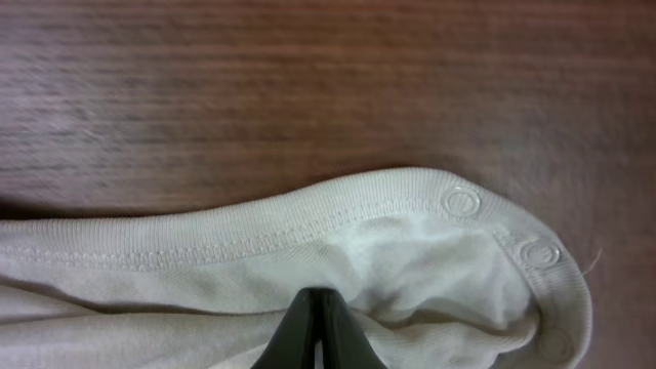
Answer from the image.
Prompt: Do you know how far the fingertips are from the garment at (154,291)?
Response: 49 mm

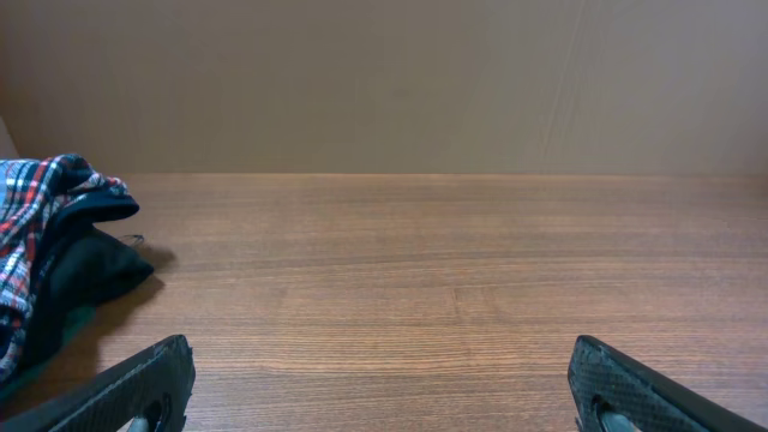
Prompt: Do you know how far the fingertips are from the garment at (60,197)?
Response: 368 mm

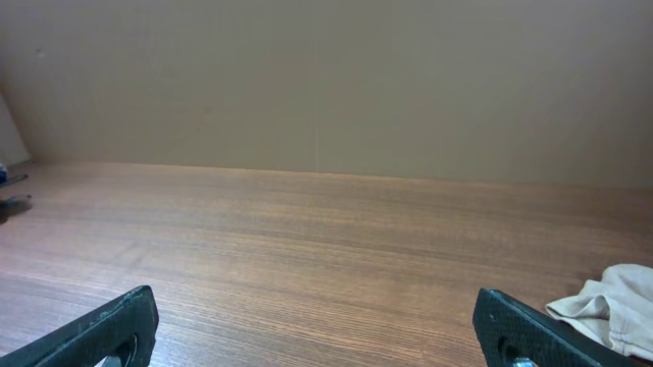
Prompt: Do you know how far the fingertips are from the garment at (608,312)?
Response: 324 mm

